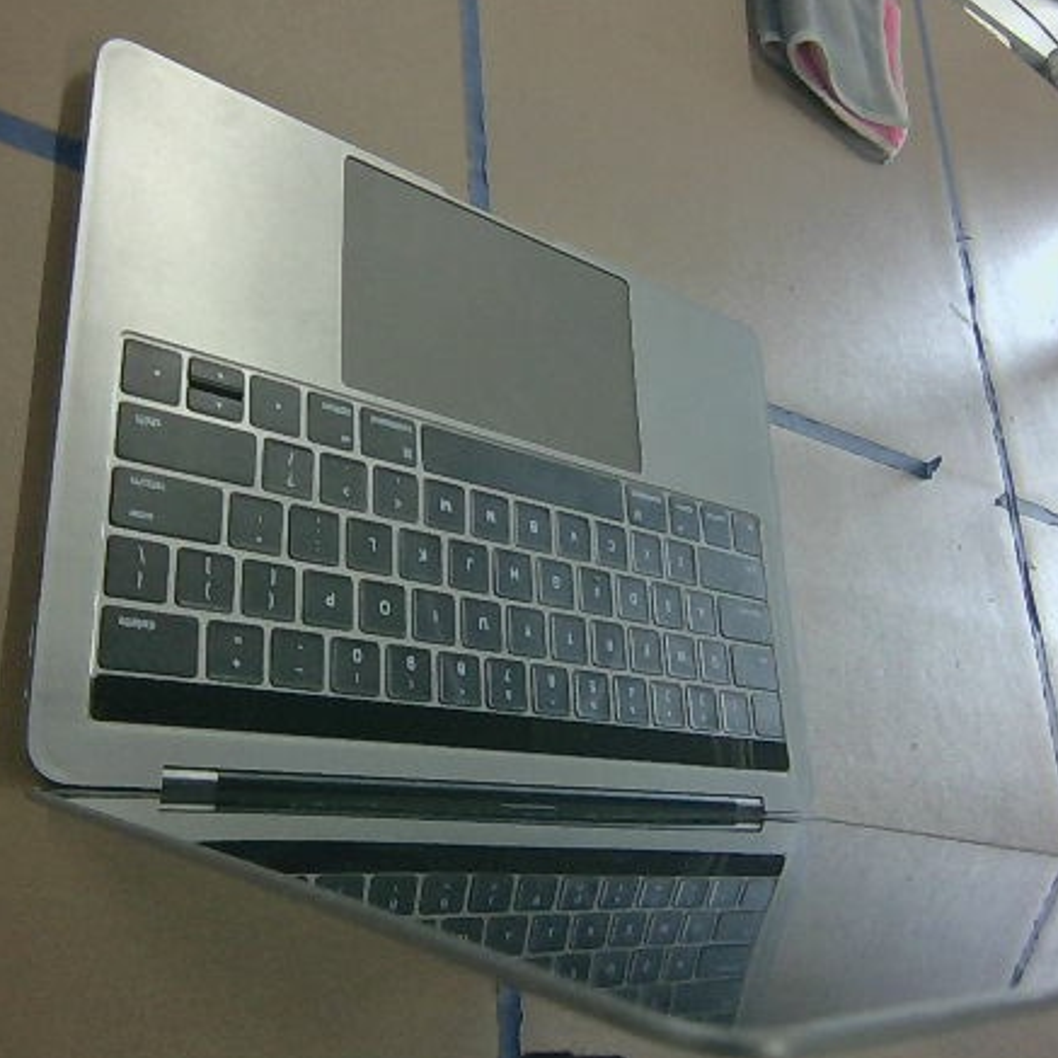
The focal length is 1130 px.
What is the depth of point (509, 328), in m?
0.41
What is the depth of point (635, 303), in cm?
46.3
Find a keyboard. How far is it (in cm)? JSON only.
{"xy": [342, 567], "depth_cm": 33.5}
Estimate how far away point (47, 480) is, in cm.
29.1
